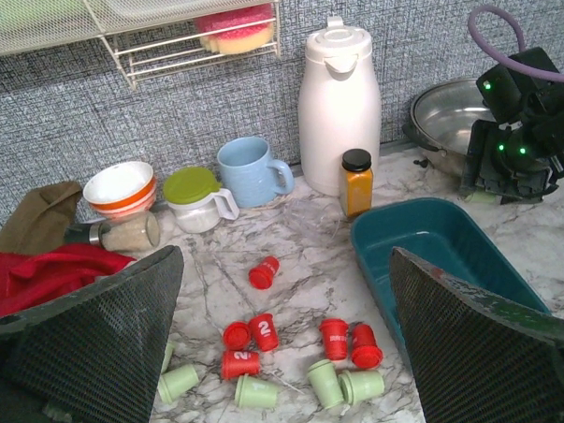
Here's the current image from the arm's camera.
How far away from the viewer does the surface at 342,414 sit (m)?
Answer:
0.394 m or so.
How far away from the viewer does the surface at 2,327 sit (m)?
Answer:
0.070 m or so.
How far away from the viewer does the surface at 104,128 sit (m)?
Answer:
0.615 m or so.
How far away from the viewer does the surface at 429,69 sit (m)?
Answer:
0.691 m or so.
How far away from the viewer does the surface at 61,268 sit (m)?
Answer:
0.494 m or so.
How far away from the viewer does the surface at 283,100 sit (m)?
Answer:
0.664 m or so.
